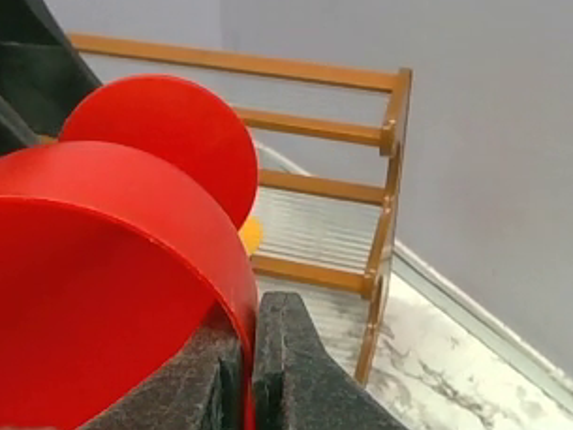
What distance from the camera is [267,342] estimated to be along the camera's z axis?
112mm

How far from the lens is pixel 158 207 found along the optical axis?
0.14m

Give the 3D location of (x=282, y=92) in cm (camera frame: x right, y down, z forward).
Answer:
(-0.3, -11.6, 70.5)

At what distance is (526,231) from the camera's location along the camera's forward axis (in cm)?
75.3

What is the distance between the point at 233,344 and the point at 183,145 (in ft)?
0.53

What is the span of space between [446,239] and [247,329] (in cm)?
76.3

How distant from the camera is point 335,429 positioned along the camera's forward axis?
80 millimetres

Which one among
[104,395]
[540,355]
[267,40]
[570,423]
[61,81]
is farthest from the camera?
[267,40]

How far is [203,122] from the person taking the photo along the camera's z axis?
26.7 centimetres

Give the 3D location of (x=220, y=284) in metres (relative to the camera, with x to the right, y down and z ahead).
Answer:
(-0.011, 0.012, 0.126)

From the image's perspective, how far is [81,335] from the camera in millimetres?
154

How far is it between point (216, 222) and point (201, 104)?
11.9cm

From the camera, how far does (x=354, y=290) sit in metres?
0.67

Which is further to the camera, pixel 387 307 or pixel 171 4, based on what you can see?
pixel 171 4

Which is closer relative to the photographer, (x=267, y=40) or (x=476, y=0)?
(x=476, y=0)

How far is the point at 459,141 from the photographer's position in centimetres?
77.6

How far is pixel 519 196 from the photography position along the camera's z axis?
2.434ft

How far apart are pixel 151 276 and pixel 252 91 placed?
577 millimetres

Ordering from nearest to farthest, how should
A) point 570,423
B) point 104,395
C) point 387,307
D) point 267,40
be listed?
point 104,395 → point 570,423 → point 387,307 → point 267,40

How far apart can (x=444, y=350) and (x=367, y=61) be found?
33.4cm

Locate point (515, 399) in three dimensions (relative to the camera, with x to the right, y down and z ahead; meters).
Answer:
(0.237, 0.190, 0.761)

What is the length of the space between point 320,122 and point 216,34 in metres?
0.50

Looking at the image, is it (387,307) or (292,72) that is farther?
(387,307)
